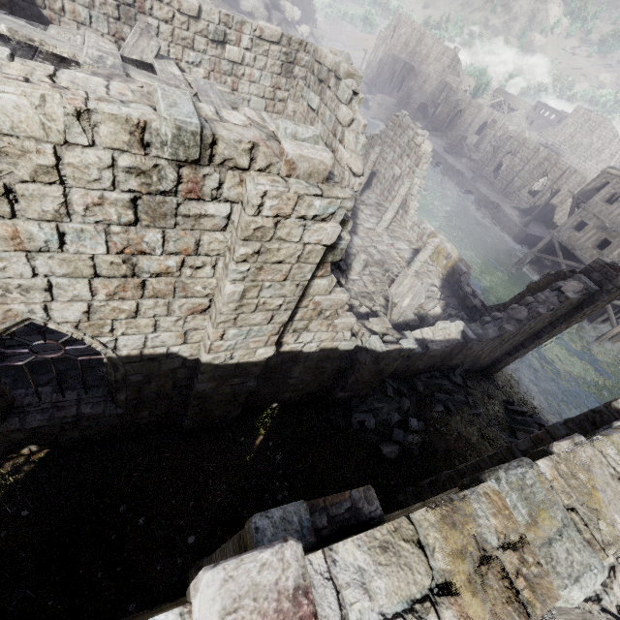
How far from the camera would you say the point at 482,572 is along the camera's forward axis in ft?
6.73

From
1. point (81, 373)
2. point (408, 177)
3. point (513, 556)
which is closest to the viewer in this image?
point (513, 556)

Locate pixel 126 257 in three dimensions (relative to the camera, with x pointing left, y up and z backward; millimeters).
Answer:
(2221, 639, -3750)

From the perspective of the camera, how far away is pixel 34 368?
7367 mm

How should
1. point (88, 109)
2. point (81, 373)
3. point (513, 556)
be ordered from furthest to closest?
point (81, 373) > point (88, 109) > point (513, 556)

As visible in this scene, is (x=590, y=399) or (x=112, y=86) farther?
(x=590, y=399)

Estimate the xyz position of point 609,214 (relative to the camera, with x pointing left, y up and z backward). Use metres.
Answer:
(-24.24, 7.71, -25.06)

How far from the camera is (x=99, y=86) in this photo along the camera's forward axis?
286cm

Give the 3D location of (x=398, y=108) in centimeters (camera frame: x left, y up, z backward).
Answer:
(-1740, 3964, -6084)

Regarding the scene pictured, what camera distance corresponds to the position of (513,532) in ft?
7.64

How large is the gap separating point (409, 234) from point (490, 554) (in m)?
19.8

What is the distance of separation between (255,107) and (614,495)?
45.3 feet

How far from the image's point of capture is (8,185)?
2.78 meters

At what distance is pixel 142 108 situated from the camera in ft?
9.38

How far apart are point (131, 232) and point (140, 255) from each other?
1.12 ft

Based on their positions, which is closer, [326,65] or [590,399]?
[326,65]

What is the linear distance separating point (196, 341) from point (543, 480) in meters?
5.06

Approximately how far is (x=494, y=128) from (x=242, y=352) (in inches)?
2433

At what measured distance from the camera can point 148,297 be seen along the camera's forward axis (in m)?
4.39

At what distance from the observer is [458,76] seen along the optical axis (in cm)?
7394

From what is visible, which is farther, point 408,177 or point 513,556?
point 408,177

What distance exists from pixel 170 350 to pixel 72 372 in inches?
158

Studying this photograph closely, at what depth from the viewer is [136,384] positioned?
5.98 m
